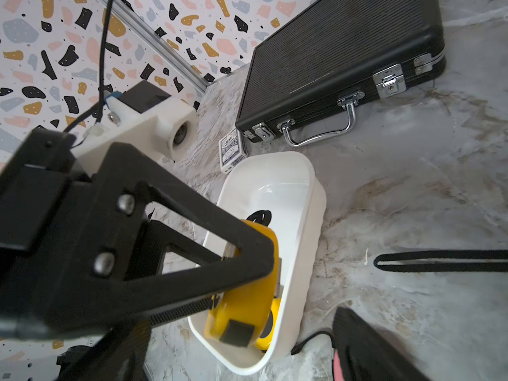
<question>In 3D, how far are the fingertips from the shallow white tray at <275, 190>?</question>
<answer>28.3 cm.</answer>
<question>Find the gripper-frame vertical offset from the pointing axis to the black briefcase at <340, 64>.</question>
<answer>Up by 10.1 cm.</answer>
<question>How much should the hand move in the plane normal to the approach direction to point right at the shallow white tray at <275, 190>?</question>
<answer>Right by 5.3 cm, down by 7.0 cm.</answer>
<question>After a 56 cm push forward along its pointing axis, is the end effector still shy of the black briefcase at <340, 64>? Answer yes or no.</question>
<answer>No.</answer>
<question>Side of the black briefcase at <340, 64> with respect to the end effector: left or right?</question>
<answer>Right.</answer>
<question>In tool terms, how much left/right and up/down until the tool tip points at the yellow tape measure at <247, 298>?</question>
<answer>Right by 0.1 cm, up by 0.8 cm.</answer>
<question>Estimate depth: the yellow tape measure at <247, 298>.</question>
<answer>9.5 cm.</answer>
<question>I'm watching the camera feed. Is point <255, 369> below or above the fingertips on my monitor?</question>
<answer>Below.</answer>
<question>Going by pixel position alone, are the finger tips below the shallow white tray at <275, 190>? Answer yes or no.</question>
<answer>Yes.</answer>
